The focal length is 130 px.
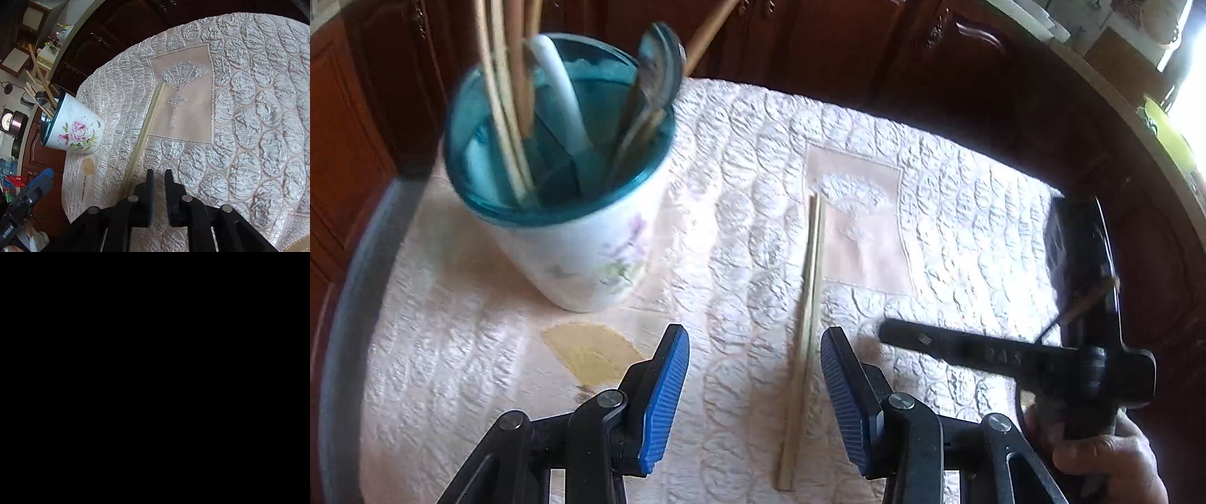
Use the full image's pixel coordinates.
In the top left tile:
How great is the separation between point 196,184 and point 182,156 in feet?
0.127

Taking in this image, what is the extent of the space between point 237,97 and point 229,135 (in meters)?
0.049

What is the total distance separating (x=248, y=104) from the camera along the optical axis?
122mm

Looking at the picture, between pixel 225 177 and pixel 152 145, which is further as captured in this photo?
pixel 152 145

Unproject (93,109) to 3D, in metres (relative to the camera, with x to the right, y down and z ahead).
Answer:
(-0.176, -0.050, 0.343)

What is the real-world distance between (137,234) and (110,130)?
20.6cm

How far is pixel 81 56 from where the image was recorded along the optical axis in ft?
2.359

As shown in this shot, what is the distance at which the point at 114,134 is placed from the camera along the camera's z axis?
0.249 m

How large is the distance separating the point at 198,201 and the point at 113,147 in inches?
7.84

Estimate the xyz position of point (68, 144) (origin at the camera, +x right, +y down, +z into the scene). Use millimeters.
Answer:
(-185, 33, 229)

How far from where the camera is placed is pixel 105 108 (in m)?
0.311

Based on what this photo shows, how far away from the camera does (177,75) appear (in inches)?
7.49

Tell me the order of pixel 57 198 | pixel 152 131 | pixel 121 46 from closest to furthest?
pixel 152 131
pixel 121 46
pixel 57 198

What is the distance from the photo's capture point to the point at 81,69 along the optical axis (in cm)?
84.9

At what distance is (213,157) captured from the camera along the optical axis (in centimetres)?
12.8

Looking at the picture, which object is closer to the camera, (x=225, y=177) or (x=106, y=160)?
(x=225, y=177)

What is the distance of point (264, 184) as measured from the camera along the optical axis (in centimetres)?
8.2
